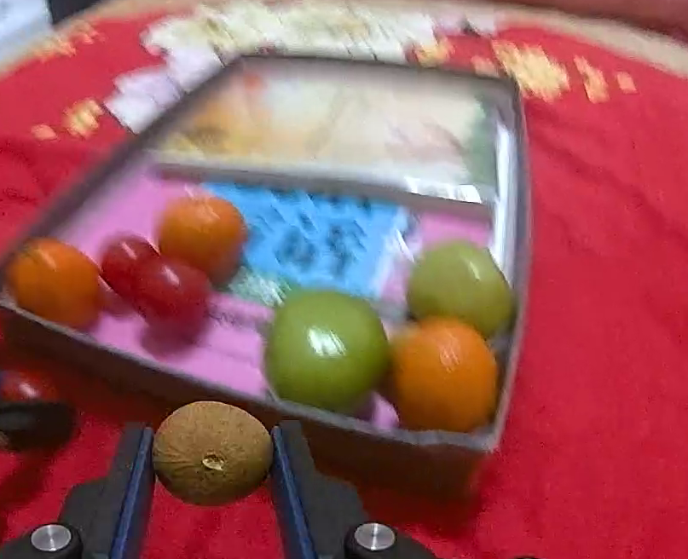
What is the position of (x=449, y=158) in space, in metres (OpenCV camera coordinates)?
(0.064, -0.069, 0.297)

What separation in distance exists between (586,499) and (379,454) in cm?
7.7

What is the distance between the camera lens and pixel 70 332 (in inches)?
6.79

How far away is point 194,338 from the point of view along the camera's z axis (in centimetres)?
20.9

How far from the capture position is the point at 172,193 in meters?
0.290

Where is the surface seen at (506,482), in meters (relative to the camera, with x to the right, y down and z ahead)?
(0.058, 0.067, 0.163)

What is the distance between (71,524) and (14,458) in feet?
0.423

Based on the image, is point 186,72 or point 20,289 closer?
point 20,289

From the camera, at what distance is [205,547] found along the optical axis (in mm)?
150

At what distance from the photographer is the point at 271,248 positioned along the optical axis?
0.825ft

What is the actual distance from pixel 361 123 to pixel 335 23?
0.759ft

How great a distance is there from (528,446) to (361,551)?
0.385ft

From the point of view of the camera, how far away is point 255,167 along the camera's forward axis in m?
0.287

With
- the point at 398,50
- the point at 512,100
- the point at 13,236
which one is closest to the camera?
the point at 13,236

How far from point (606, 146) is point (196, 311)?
283mm

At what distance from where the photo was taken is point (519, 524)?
0.151m

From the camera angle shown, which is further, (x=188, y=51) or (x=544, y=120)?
(x=188, y=51)

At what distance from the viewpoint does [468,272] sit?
184mm

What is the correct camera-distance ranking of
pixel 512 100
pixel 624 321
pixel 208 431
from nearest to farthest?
pixel 208 431 → pixel 624 321 → pixel 512 100

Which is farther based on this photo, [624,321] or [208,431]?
[624,321]

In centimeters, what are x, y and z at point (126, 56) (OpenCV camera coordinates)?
(-20.9, -23.2, 46.4)

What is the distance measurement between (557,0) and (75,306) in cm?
70.0

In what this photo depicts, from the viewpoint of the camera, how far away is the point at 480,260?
0.615 feet
